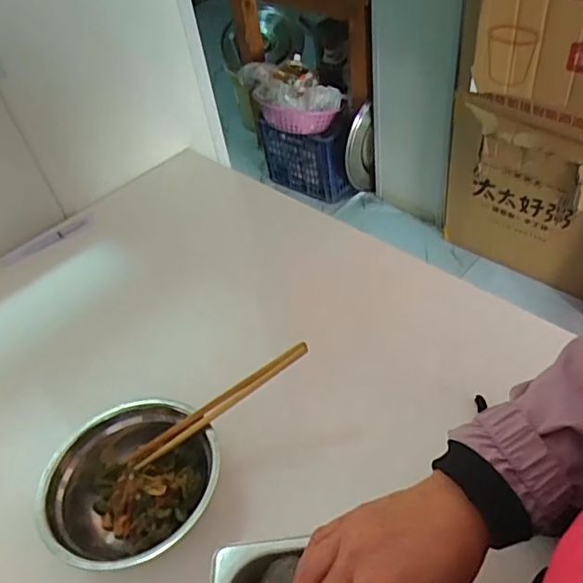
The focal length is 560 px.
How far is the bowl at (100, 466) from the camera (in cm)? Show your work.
Endpoints: (38, 485), (216, 485)
Physical size ≈ 16.1 cm
Apparent size = 216 − 38 = 178 px
Distance = focal length × physical size ÷ apparent size = 560 × 16.1 ÷ 178 = 50.7 cm
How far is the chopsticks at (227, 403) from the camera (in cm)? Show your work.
Endpoints: (130, 466), (308, 347)
Physical size ≈ 19.8 cm
Apparent size = √((308 − 130)² + (466 − 347)²) = 214 px
Distance = focal length × physical size ÷ apparent size = 560 × 19.8 ÷ 214 = 51.8 cm
